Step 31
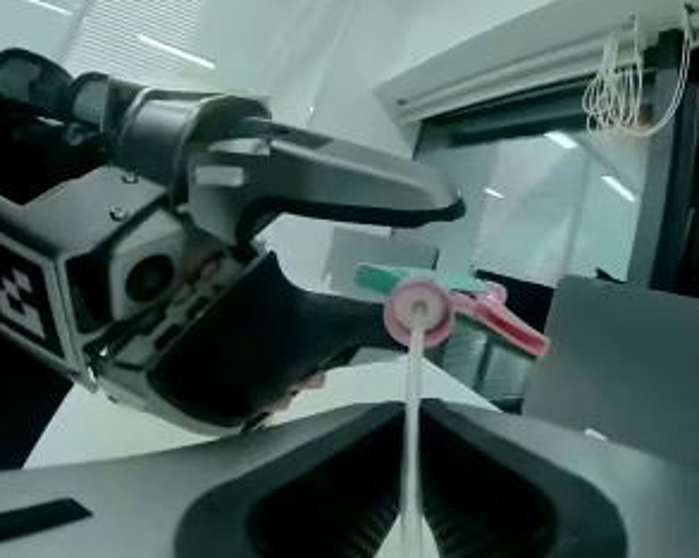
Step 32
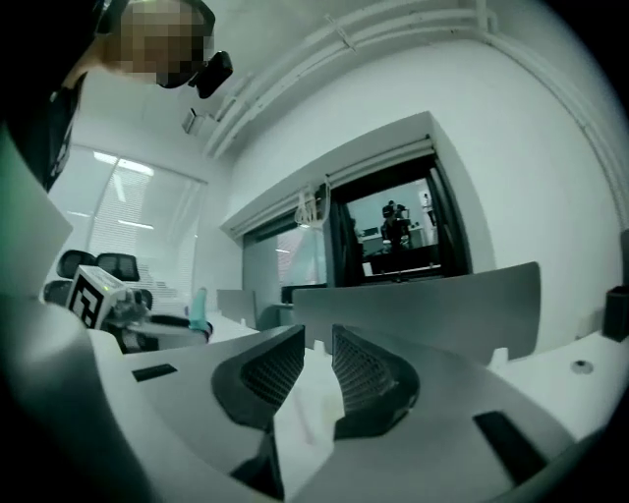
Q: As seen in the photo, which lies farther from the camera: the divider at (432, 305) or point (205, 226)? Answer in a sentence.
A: Out of the divider at (432, 305) and point (205, 226), the one further from the camera is point (205, 226).
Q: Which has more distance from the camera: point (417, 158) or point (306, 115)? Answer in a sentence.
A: Of the two, point (306, 115) and point (417, 158), the farther is point (306, 115).
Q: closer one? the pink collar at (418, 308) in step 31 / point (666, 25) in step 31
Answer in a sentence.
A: Of the pink collar at (418, 308) in step 31 and point (666, 25) in step 31, nearest the camera position is the pink collar at (418, 308) in step 31.
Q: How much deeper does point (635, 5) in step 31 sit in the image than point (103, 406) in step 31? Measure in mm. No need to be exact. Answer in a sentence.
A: The camera's distance to point (635, 5) in step 31 is greater than its distance to point (103, 406) in step 31 by 239 millimetres.
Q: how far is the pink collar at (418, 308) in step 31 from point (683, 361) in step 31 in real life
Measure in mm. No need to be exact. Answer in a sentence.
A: Measured in 3D, the distance from point (683, 361) in step 31 to the pink collar at (418, 308) in step 31 is 384 millimetres.
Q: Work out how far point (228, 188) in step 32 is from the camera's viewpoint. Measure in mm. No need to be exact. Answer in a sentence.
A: The distance between the camera and point (228, 188) in step 32 comes out to 1758 millimetres.
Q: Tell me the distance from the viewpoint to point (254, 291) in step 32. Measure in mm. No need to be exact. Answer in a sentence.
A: The distance between the lens and point (254, 291) in step 32 is 841 millimetres.
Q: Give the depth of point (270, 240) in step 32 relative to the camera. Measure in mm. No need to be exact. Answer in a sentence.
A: Point (270, 240) in step 32 has a depth from the camera of 2083 millimetres.
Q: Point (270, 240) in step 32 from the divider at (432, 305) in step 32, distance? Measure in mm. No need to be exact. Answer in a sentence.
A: The estimated distance from the divider at (432, 305) in step 32 to point (270, 240) in step 32 is 2038 millimetres.
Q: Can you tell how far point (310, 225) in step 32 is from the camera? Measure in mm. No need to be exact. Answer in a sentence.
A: The z-distance from the camera to point (310, 225) in step 32 is 1001 millimetres.
